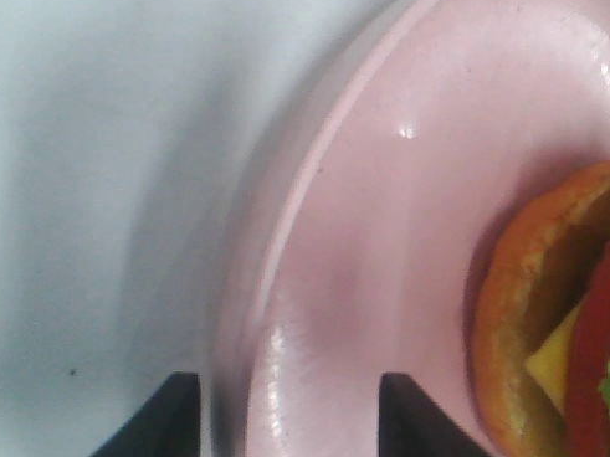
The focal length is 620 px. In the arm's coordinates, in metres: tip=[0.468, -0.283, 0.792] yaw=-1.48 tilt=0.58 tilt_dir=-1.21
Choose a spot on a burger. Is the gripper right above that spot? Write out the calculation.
Burger: pixel (590, 366)
Where the gripper would land: (233, 374)
Error right in the picture ≈ 0.070 m
Error up in the picture ≈ 0.002 m
Picture right, in the arm's axes = (cos(yaw), sin(yaw)) = (cos(-1.48), sin(-1.48)) = (0.091, -0.996)
Picture up, in the arm's axes = (-sin(yaw), cos(yaw)) = (0.996, 0.091)
Move = error right × picture right + error up × picture up = 0.070 × (0.091, -0.996) + 0.002 × (0.996, 0.091) = (0.008, -0.070) m
Target = tip + move = (0.468, -0.283) + (0.008, -0.070) = (0.476, -0.353) m
Distance to move = √(0.008² + (-0.070)²) = 0.070 m
Lined up (within 0.02 m)? 0.070 ≥ 0.02, so no
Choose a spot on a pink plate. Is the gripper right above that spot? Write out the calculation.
Pink plate: pixel (416, 168)
Where the gripper would land: (233, 374)
Error right in the picture ≈ 0.056 m
Error up in the picture ≈ 0.044 m
Picture right, in the arm's axes = (cos(yaw), sin(yaw)) = (cos(-1.48), sin(-1.48)) = (0.091, -0.996)
Picture up, in the arm's axes = (-sin(yaw), cos(yaw)) = (0.996, 0.091)
Move = error right × picture right + error up × picture up = 0.056 × (0.091, -0.996) + 0.044 × (0.996, 0.091) = (0.049, -0.052) m
Target = tip + move = (0.468, -0.283) + (0.049, -0.052) = (0.517, -0.335) m
Distance to move = √(0.049² + (-0.052)²) = 0.071 m
Lined up (within 0.02 m)? 0.071 ≥ 0.02, so no
